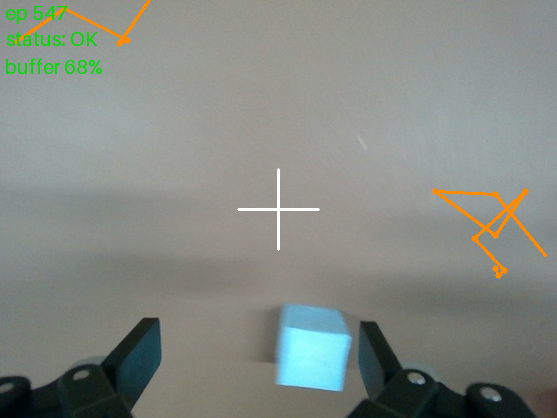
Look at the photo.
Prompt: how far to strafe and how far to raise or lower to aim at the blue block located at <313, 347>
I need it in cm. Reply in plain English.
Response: Centering the claw on the blue block located at <313, 347> means moving it 4.1 cm to the right and 7.9 cm down.

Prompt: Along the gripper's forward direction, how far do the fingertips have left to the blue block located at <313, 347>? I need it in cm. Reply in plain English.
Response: Along where the gripper points, the separation between its tips and the blue block located at <313, 347> is 14.9 cm.

